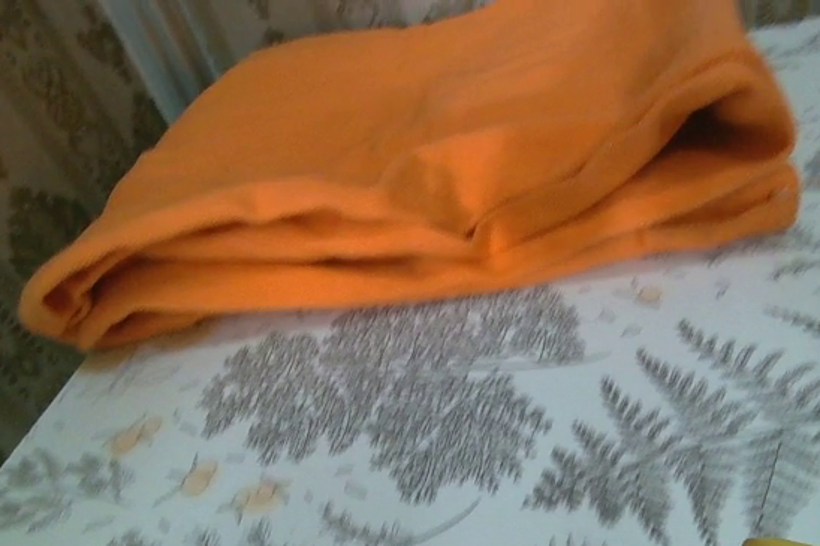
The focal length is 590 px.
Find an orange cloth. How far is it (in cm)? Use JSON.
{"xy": [515, 142], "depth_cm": 24.0}
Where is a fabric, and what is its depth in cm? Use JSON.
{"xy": [482, 507], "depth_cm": 17.5}
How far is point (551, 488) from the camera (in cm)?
17.3
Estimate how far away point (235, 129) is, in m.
0.336
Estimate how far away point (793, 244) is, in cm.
22.0
